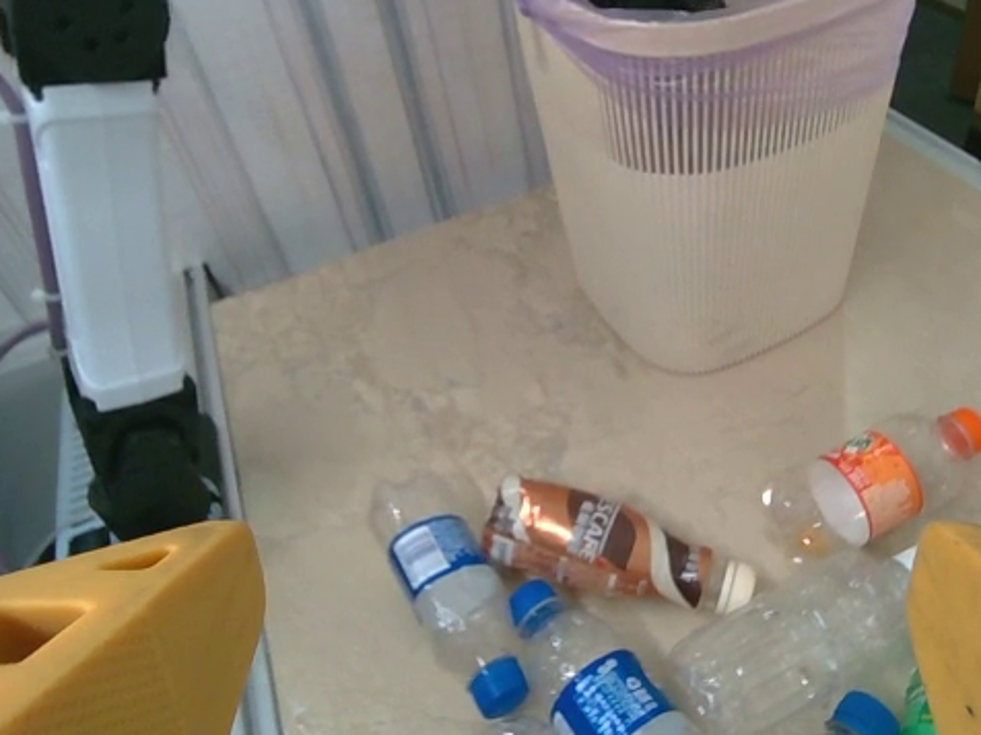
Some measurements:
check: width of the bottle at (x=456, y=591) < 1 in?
no

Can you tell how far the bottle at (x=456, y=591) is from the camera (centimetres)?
Somewhere near 46.6 cm.

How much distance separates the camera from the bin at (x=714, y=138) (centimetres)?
I'd estimate 48.8 cm.

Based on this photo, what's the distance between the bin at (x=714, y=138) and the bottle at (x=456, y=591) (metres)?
Somewhere around 0.305 m.

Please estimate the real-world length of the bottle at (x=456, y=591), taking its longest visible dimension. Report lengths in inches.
Around 6.1 in long.

